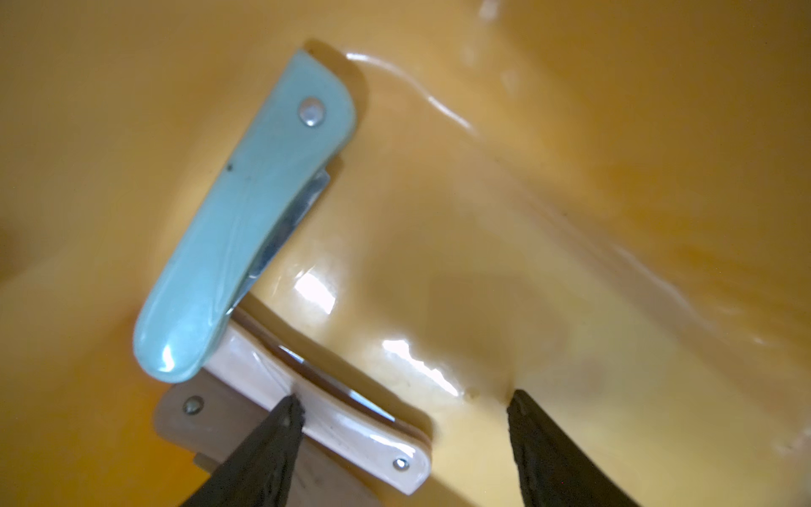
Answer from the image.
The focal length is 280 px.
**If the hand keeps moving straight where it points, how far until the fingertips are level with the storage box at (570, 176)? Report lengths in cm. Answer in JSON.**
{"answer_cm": 1.8}

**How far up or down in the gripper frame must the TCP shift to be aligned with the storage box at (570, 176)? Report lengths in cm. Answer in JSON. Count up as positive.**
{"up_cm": 6.9}

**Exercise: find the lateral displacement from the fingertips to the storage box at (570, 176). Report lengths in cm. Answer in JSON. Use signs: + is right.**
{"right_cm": 4.7}

